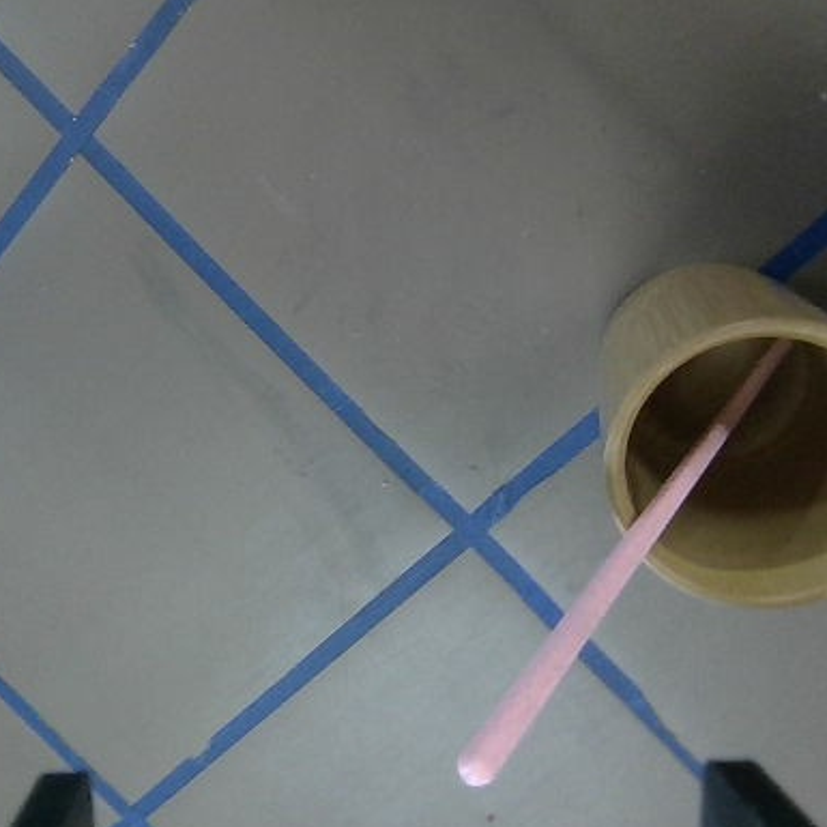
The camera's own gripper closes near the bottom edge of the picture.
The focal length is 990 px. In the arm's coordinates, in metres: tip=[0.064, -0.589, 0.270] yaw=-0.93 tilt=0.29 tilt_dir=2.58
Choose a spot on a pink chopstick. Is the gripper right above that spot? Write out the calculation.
Pink chopstick: pixel (488, 750)
Spot straight below the gripper: (520, 443)
Error right in the picture: about 0.008 m (measured in the arm's xy plane; from this camera angle, the point appears left of the landing spot)
Error up in the picture: about -0.024 m
Picture right, in the arm's axes = (cos(yaw), sin(yaw)) = (cos(-0.93), sin(-0.93)) = (0.598, -0.802)
Picture up, in the arm's axes = (-sin(yaw), cos(yaw)) = (0.802, 0.598)
Move = error right * picture right + error up * picture up = 0.008 * (0.598, -0.802) + (-0.024) * (0.802, 0.598) = (-0.014, -0.021) m
New position = tip + move = (0.064, -0.589) + (-0.014, -0.021) = (0.050, -0.610) m
Distance to move = sqrt((-0.014)^2 + (-0.021)^2) = 0.025 m
Lined up (within 0.02 m)? 0.025 >= 0.02, so no
